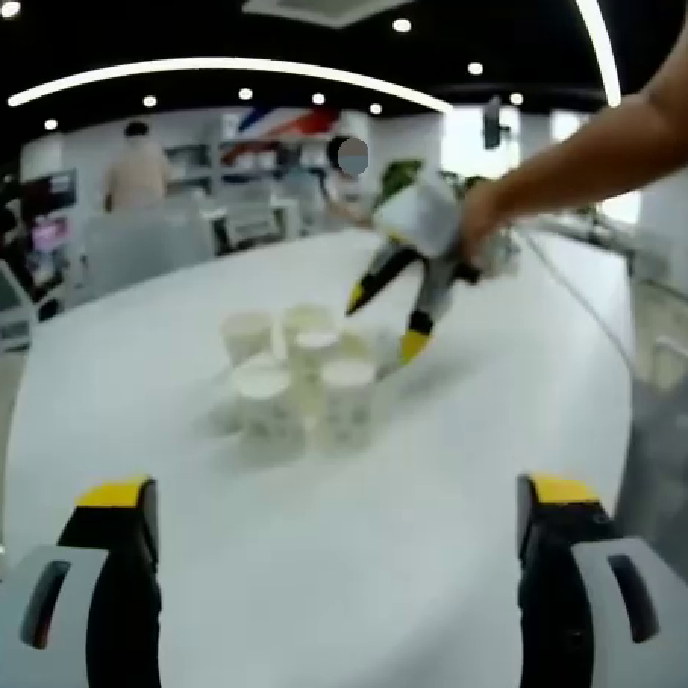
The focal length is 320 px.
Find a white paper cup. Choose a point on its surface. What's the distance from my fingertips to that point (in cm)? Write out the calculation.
Where the fingertips would meet: pixel (321, 468), depth ≈ 12.4 cm
White paper cup: pixel (246, 331), depth ≈ 38.6 cm
Forward = object depth - fingertip depth = 38.6 - 12.4 = 26.2 cm
Right of the fingertips ≈ -9.7 cm
Down from the fingertips ≈ -6.6 cm
Distance = sqrt(forward^2 + right^2 + down^2) = sqrt(26.2^2 + (-9.7)^2 + (-6.6)^2) = 28.7 cm
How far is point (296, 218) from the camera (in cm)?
282.4
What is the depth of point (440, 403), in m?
0.38
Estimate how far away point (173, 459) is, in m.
0.31
